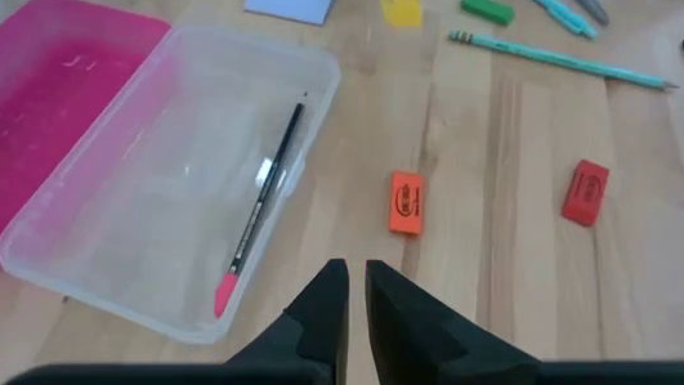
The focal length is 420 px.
Prompt: If the red eraser at (x=586, y=191) and the flat orange eraser at (x=406, y=201) swapped places, which one would move leftward in the picture, the red eraser at (x=586, y=191) or the flat orange eraser at (x=406, y=201)?
Response: the red eraser

Prompt: If a tool sits on the right side of the red eraser at (x=586, y=191) in the camera's view and pushes it sideways, will the red eraser at (x=586, y=191) move away from the gripper?
Response: no

